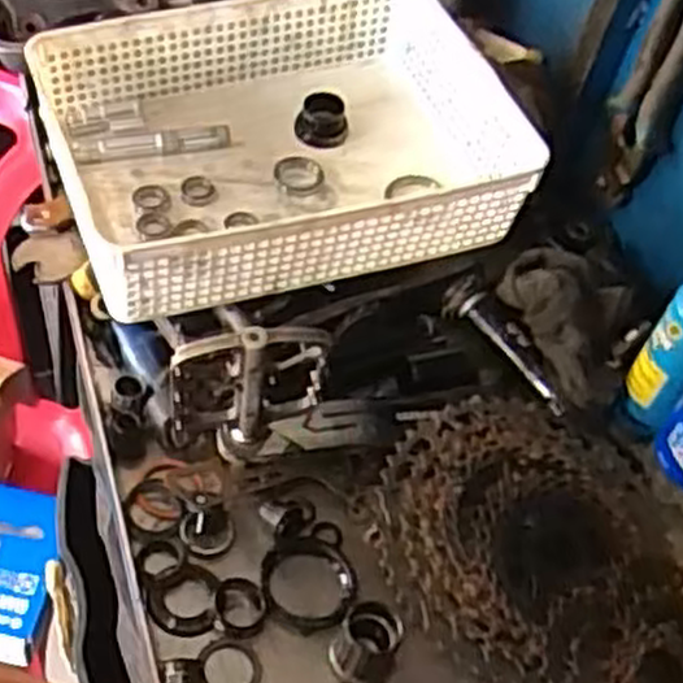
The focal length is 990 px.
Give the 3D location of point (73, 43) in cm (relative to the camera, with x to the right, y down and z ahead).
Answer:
(-21.0, -23.1, 76.0)

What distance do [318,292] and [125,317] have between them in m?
0.14

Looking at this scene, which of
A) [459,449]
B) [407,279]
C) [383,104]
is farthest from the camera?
[383,104]

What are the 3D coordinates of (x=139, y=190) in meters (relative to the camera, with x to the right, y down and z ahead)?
(-0.158, -0.117, 0.763)

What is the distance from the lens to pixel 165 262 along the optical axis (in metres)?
0.64

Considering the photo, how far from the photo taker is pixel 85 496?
2.963 ft

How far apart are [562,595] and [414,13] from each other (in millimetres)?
489

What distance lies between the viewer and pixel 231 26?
799mm

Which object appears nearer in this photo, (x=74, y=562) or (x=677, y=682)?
(x=677, y=682)

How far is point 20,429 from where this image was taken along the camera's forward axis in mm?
1137

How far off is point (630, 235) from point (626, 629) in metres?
0.33

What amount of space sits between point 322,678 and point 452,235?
328 mm

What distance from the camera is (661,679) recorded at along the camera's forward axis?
1.988ft

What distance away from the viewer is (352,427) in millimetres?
669

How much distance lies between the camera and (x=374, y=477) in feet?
2.18

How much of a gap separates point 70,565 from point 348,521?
37.7 cm

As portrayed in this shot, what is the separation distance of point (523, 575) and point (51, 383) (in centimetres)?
91.7

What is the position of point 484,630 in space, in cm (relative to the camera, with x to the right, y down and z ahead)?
(8.6, 17.7, 61.3)

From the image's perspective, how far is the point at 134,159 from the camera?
0.78 m

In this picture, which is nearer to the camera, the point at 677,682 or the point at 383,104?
the point at 677,682

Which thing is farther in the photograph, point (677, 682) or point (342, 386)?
point (342, 386)

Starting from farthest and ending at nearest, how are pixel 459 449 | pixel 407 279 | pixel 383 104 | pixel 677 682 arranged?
pixel 383 104 > pixel 407 279 > pixel 459 449 > pixel 677 682

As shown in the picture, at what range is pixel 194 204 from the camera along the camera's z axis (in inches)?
29.86
